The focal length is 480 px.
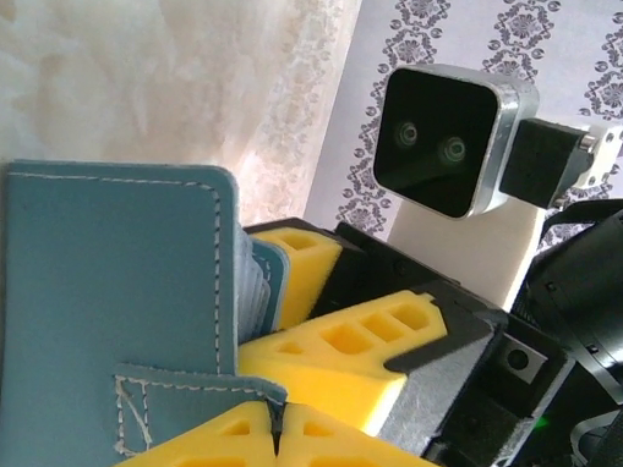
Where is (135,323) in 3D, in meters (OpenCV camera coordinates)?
(-0.038, 0.020, 0.101)

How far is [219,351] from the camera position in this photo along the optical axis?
3.85 inches

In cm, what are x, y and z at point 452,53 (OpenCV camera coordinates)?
(18.8, -24.3, 67.4)

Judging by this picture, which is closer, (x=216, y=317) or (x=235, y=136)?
(x=216, y=317)

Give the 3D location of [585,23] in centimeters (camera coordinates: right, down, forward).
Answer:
(34.8, -26.7, 64.9)

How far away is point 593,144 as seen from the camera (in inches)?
5.71

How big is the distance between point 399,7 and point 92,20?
2.074 ft

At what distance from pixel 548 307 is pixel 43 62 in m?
0.199

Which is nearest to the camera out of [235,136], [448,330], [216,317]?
[216,317]

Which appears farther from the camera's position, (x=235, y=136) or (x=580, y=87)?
(x=580, y=87)

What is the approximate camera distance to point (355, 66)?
2.260 feet

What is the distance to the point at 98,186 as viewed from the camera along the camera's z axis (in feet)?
0.323

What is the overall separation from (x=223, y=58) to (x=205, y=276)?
15.5 cm

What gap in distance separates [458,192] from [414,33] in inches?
23.30

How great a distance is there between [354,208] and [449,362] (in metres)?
0.588

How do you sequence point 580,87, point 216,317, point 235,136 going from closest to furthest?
point 216,317, point 235,136, point 580,87

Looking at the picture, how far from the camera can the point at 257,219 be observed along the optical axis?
382 mm

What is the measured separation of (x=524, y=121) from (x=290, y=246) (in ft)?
0.253

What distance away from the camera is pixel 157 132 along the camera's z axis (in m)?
0.178

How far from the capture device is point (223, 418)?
0.265 feet

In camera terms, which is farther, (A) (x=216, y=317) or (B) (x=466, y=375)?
(B) (x=466, y=375)

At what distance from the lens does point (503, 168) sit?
14.9 centimetres

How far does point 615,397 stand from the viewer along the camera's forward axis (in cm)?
21.5
